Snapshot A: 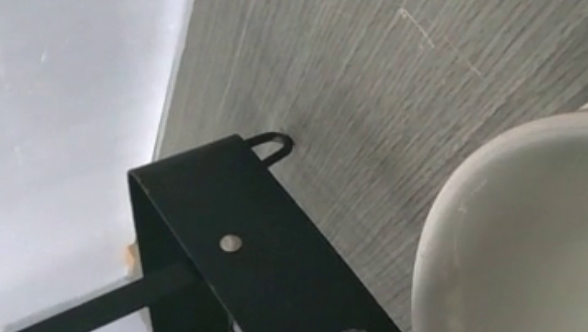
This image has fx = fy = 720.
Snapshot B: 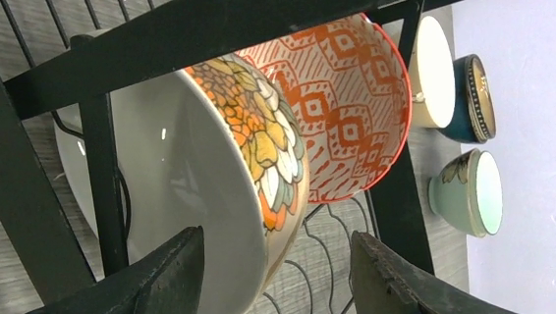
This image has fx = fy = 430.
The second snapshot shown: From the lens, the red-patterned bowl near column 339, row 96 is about 11.0 inches away.
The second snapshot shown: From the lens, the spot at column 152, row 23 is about 3.3 inches away.
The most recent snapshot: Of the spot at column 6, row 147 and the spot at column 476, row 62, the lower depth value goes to the spot at column 6, row 147.
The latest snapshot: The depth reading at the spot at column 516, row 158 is 27.6 inches.
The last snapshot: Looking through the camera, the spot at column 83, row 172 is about 7.4 inches away.
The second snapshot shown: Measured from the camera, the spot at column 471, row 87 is 21.1 inches away.
